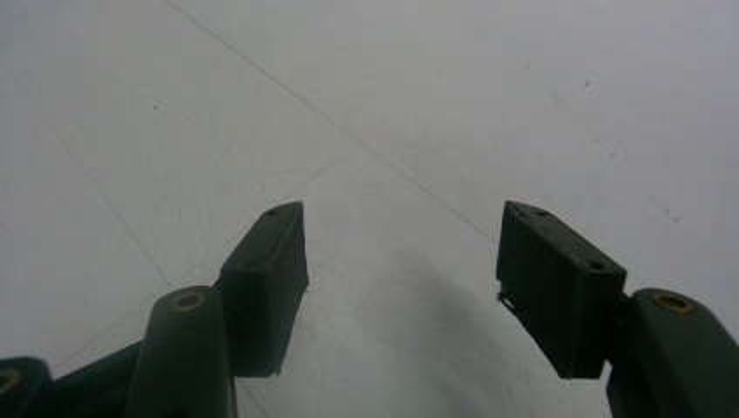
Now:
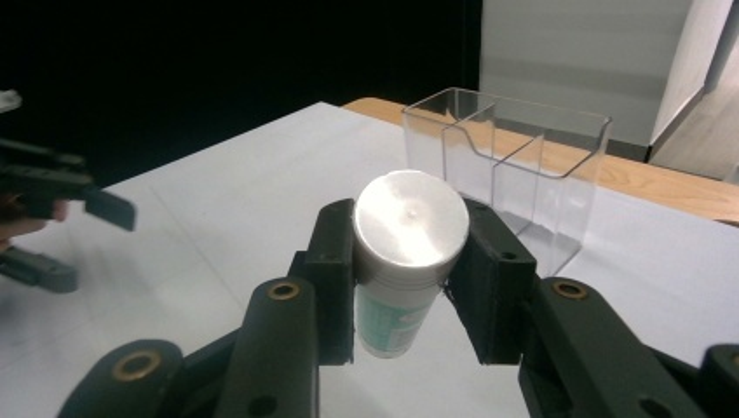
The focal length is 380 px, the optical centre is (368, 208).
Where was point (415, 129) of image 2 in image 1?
out of view
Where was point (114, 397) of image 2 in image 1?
on the gripper
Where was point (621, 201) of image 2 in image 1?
out of view
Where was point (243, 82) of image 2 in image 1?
out of view
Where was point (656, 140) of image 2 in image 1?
out of view
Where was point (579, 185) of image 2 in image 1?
out of view
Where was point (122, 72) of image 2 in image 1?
out of view
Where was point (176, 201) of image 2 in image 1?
out of view
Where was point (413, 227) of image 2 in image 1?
out of view
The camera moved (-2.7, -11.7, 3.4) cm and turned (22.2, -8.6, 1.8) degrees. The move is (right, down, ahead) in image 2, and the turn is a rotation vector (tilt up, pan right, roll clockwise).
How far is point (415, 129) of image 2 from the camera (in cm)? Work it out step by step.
Match in image 1: out of view, so can't triangulate
Depth by eye ≈ 27.7 cm
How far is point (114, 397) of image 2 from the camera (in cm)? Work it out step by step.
Match in image 1: it moves with the camera, so can't triangulate
Depth by eye ≈ 5.0 cm
